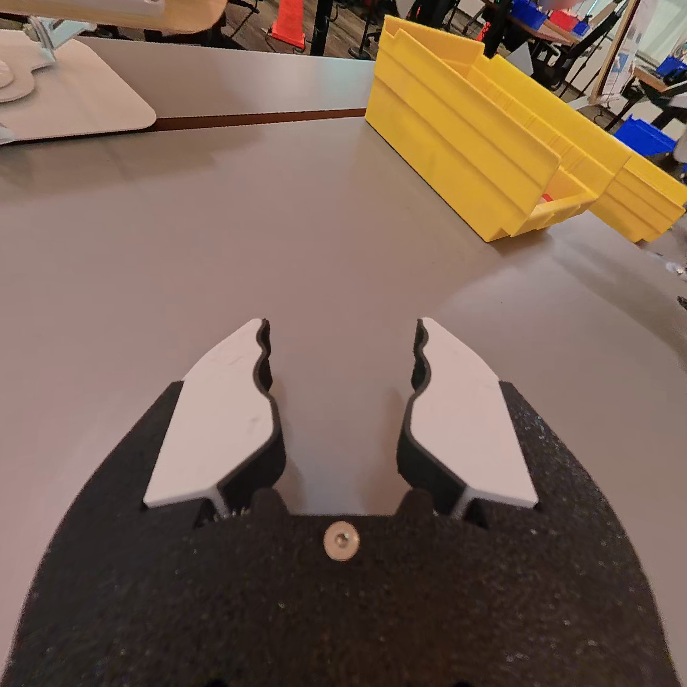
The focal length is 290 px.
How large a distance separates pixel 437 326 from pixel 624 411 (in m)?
0.28

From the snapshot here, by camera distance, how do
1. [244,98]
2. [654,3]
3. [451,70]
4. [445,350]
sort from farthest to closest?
1. [654,3]
2. [244,98]
3. [451,70]
4. [445,350]

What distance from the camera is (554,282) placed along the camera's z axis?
0.35 metres

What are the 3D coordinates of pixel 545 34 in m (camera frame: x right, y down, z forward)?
(1.965, -3.011, 2.809)

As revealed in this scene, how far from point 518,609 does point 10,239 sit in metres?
0.29

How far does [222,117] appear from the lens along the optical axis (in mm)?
317

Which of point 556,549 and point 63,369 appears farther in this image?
point 63,369

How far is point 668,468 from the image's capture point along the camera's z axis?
0.24 meters

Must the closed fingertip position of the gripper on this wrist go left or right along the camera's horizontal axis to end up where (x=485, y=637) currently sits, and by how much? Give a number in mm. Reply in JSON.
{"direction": "right", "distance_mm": 20}

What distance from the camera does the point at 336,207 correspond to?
29.5 cm

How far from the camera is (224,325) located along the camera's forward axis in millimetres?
192

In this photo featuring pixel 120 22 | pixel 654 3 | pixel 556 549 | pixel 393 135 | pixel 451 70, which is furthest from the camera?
pixel 654 3

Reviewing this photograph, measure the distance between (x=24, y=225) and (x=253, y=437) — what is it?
0.24m

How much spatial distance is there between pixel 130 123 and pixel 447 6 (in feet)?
11.64

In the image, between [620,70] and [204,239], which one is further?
[620,70]

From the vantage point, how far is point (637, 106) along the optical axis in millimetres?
3552

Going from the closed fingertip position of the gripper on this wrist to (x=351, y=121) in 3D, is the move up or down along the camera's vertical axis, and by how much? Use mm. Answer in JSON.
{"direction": "up", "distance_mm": 304}

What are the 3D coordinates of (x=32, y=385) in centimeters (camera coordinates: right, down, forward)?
(-15.6, 2.1, 14.4)

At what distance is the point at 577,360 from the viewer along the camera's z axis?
0.930 ft

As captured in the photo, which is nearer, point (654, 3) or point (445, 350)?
point (445, 350)

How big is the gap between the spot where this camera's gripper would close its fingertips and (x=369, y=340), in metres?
0.08

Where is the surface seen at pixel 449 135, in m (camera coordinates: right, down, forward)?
(0.121, -0.237, 0.329)

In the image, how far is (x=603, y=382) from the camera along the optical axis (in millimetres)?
278

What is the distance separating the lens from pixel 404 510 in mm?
57

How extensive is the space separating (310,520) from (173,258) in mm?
215

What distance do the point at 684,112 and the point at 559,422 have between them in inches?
110.89

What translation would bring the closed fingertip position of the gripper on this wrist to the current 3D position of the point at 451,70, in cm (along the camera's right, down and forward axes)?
(11.2, -27.3, 15.7)
